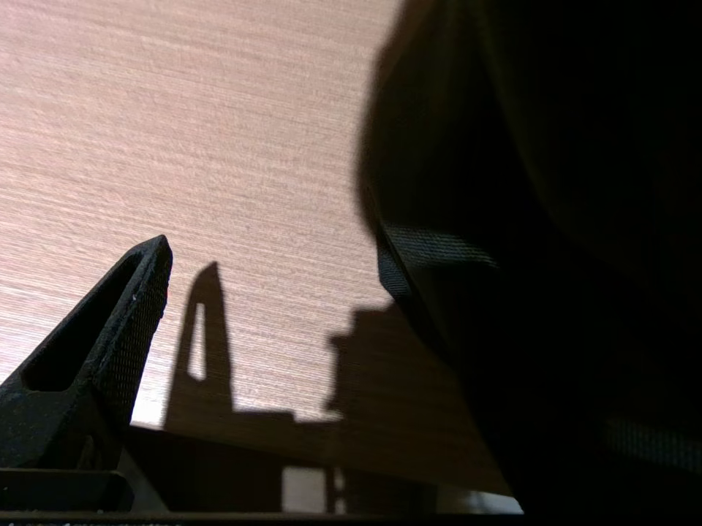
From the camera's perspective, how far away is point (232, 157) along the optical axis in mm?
157

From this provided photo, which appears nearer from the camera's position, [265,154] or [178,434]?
[178,434]

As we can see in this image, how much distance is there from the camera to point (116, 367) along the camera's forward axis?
3.30 inches

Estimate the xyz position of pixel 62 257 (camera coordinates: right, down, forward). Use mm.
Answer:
(-86, -2, 135)

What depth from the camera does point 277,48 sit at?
0.584ft

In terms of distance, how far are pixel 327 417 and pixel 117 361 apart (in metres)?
0.066

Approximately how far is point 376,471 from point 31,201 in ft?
0.430

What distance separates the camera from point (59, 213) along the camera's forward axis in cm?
13.9

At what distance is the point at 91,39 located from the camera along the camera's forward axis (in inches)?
6.47

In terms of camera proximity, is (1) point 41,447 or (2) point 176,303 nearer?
(1) point 41,447

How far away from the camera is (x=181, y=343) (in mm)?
132

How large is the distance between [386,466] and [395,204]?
0.265 ft

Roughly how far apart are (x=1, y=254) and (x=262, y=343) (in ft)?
0.269

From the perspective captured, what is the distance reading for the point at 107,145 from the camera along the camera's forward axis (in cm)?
15.0

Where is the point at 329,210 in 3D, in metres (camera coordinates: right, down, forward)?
(-0.007, -0.017, 0.156)

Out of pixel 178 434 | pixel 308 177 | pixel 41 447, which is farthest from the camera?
pixel 308 177

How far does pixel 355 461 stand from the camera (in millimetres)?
131

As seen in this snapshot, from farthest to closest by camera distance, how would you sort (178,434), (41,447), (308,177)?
(308,177)
(178,434)
(41,447)

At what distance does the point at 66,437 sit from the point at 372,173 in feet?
0.402

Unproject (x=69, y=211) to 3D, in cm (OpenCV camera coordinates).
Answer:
(-8.7, -1.6, 14.0)

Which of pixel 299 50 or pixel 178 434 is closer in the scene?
pixel 178 434

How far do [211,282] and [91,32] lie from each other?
0.354 ft

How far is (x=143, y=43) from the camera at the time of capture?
16.8 centimetres
